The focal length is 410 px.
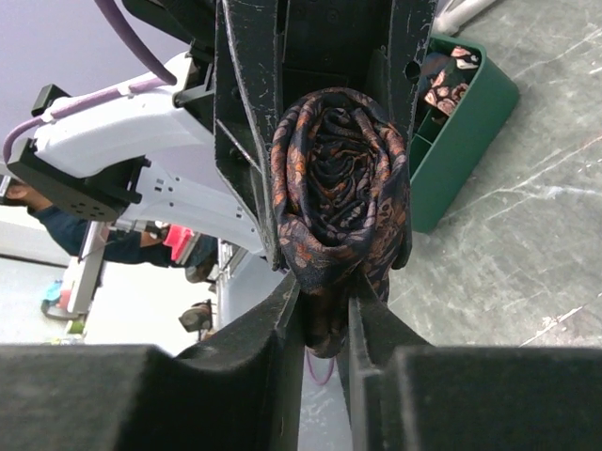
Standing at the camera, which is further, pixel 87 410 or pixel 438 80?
pixel 438 80

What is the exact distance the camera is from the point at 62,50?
3.010ft

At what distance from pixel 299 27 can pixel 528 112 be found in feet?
1.254

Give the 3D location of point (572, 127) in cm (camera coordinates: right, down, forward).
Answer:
(28.2, -10.2, 39.3)

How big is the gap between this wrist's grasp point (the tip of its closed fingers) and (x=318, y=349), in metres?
0.027

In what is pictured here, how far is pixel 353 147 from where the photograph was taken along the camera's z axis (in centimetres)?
13.3

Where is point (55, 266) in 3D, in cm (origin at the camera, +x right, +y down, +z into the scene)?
(-184.9, 30.9, 328.6)

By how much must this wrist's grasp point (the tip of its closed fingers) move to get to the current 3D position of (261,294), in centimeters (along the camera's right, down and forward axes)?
(-9.8, 13.8, 79.1)

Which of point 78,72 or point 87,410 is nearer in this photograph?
point 87,410

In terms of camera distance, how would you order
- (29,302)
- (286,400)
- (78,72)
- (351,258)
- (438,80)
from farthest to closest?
(29,302), (78,72), (438,80), (351,258), (286,400)

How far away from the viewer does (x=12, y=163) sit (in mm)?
392

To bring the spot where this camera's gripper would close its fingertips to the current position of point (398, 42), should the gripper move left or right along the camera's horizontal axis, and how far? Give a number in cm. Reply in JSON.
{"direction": "right", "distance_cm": 3.0}

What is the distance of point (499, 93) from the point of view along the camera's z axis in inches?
17.35

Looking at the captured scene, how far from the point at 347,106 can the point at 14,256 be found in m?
3.716

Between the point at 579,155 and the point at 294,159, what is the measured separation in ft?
1.242

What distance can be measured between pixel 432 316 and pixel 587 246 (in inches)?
7.73

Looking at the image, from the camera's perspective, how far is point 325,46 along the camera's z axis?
18.0 centimetres

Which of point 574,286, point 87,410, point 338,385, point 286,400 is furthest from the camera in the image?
point 338,385

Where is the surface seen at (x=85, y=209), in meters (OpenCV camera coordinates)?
(-0.229, -0.018, 0.461)

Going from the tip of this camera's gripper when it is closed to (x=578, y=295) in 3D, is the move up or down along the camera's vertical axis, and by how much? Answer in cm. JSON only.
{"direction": "down", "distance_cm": 4.6}

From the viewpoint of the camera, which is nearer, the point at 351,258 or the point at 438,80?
the point at 351,258

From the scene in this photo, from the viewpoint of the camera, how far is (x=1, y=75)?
3.023 ft

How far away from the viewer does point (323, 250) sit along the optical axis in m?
0.118

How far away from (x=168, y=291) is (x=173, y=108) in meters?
2.938

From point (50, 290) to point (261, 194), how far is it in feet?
11.378

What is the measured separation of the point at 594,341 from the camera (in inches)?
12.72

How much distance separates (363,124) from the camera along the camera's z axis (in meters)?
0.133
